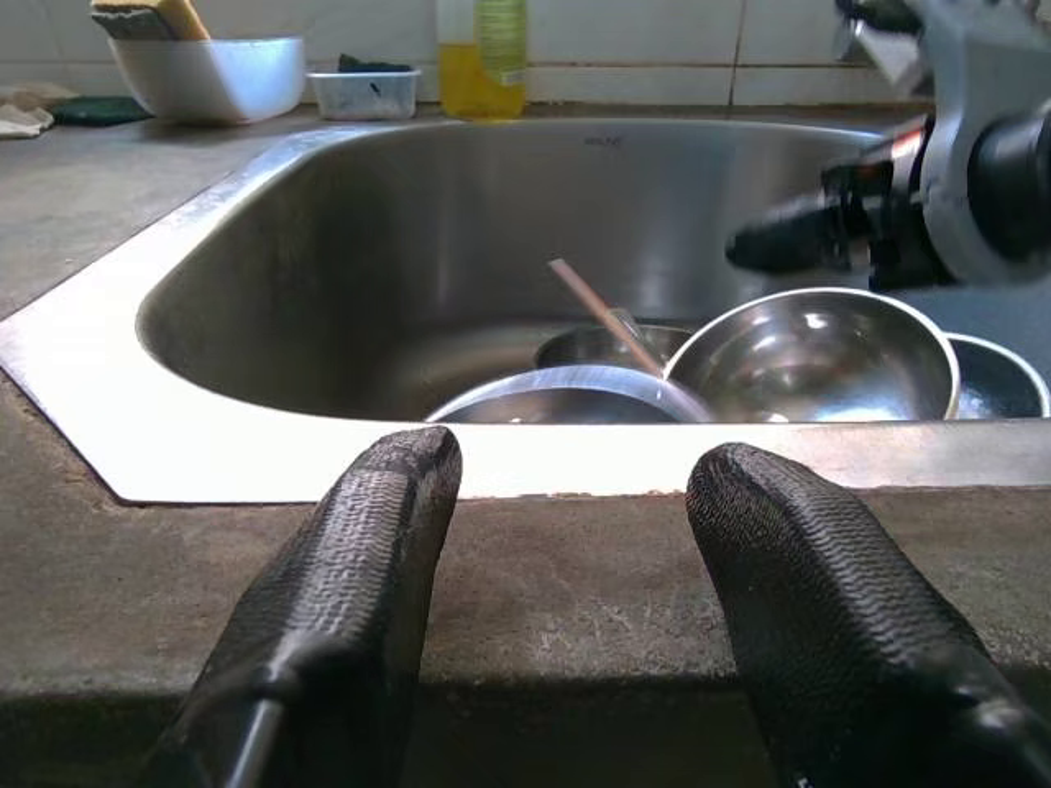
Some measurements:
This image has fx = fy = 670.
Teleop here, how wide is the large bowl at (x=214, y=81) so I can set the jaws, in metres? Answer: It's about 0.056 m across.
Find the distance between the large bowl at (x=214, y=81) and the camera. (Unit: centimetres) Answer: About 46.0 cm from the camera.
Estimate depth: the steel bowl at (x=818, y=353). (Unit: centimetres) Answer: Roughly 38.1 cm.
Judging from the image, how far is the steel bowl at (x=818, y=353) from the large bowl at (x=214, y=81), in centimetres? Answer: My estimate is 43.7 cm.
